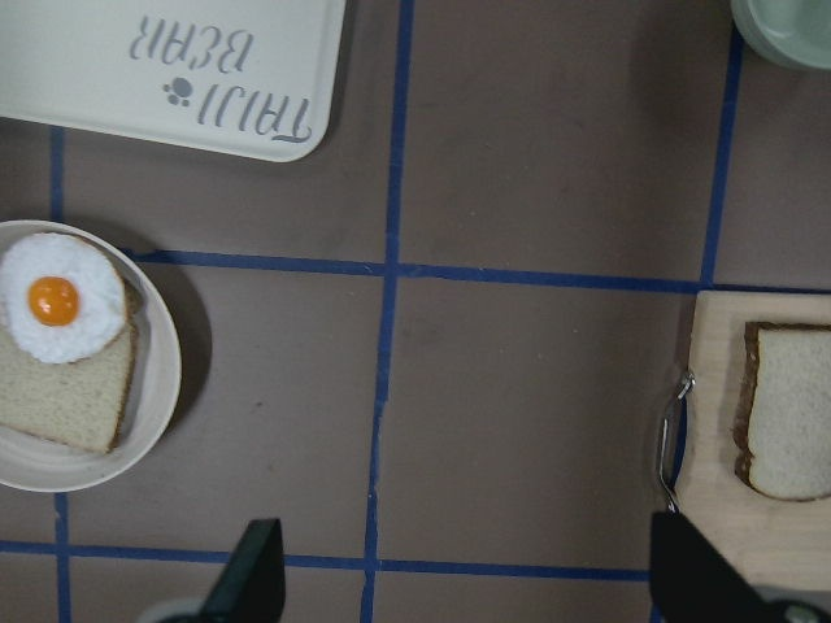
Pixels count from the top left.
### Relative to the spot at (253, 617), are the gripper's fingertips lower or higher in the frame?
higher

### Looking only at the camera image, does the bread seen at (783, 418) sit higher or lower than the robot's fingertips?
higher

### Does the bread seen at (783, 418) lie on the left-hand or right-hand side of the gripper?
right

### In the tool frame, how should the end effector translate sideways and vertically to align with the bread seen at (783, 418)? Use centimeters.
right: 25.7, down: 5.3

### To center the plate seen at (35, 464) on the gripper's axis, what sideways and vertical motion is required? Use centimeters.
left: 30.1, down: 8.9

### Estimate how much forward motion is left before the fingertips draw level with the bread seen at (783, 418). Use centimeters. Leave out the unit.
28.1

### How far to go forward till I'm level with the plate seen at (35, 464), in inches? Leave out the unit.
11.2

